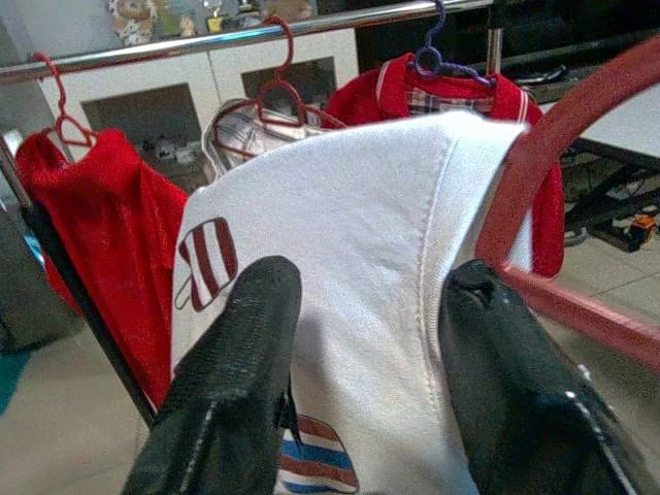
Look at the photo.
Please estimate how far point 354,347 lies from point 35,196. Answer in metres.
about 0.620 m
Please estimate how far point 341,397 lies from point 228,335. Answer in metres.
about 0.052 m
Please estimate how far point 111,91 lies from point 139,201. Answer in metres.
about 0.563 m
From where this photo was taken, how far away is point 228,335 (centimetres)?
about 7.0 cm
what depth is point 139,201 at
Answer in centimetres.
about 50.7 cm
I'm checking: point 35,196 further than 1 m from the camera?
no
